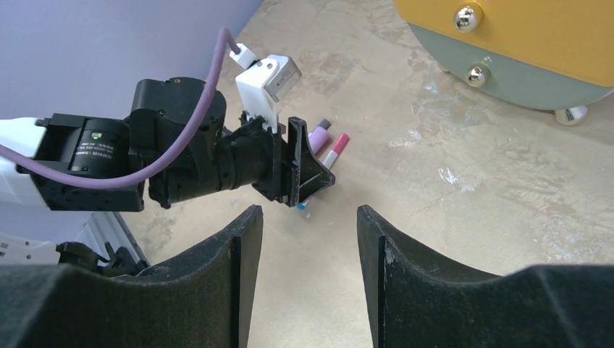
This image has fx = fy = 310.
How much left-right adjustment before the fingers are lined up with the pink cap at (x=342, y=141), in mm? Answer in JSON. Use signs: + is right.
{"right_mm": 43}
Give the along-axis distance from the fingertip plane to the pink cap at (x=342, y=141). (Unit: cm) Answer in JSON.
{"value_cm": 23.5}
